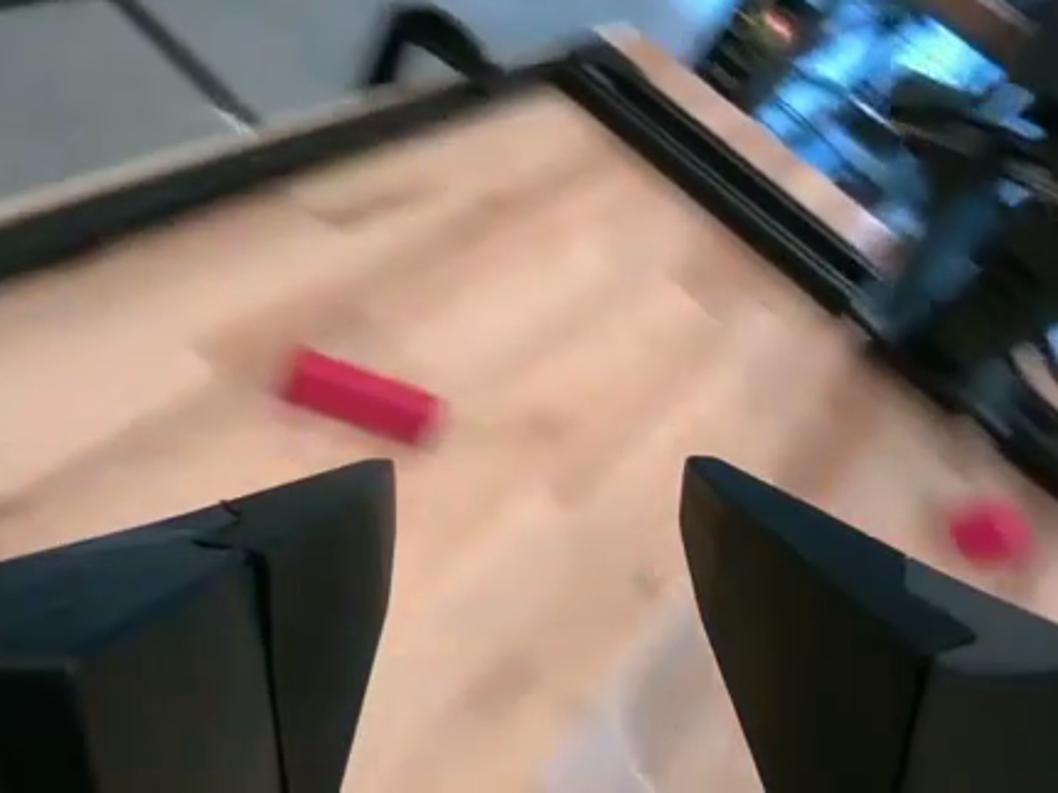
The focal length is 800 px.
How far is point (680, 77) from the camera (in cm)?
76.5
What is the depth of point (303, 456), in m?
0.361
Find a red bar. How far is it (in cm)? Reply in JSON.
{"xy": [362, 390], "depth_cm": 37.1}
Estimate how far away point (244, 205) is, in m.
0.446
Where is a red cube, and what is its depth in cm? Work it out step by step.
Pixel: (990, 533)
Endpoints: (990, 503), (990, 565)
Apparent span = 565 - 503 = 62 px
Physical span ≈ 3.8 cm
Depth = focal length × physical span / apparent span = 800 × 3.8 / 62 = 49.0 cm
